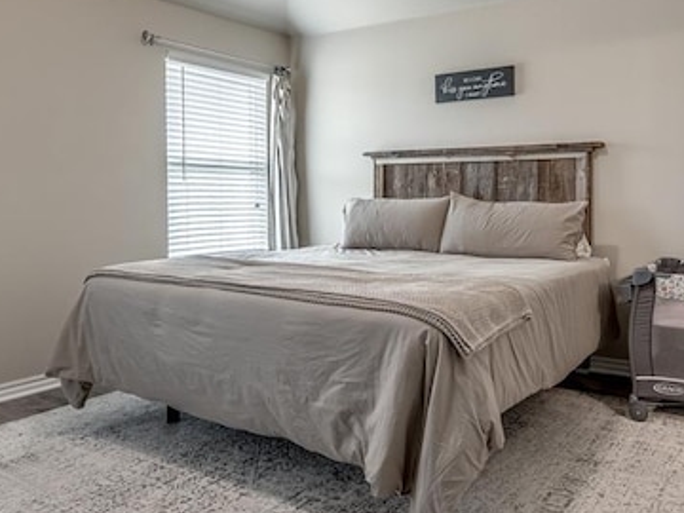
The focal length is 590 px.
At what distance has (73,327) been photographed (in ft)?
9.36

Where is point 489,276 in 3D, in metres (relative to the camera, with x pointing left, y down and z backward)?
(-0.63, 0.08, -2.42)

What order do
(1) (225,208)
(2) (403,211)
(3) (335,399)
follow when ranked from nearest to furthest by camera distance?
(3) (335,399), (2) (403,211), (1) (225,208)

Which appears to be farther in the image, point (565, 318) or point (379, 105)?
point (379, 105)

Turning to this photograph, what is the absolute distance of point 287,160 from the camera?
478 centimetres

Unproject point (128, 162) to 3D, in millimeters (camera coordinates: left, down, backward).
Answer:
(1316, -603, -3932)

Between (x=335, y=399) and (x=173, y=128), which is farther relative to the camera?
(x=173, y=128)

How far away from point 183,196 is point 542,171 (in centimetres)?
246

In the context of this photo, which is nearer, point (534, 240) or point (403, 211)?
point (534, 240)

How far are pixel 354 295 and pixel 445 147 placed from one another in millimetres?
2320

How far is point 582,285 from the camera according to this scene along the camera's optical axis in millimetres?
2746

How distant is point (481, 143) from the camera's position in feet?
12.6

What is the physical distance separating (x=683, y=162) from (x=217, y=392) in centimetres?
268

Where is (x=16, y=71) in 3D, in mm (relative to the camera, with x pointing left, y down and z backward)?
(1709, -999, -3398)

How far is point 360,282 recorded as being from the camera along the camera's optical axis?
2264 mm

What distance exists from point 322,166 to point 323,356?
3.04 m

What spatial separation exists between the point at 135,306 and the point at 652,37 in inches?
119

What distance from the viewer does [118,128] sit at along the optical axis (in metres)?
3.87

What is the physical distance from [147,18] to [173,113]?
0.61 meters

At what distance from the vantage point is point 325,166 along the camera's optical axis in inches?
188

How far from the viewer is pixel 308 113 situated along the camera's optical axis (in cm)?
487

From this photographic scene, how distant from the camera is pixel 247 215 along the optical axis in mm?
4769

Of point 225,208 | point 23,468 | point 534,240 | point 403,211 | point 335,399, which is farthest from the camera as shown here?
point 225,208
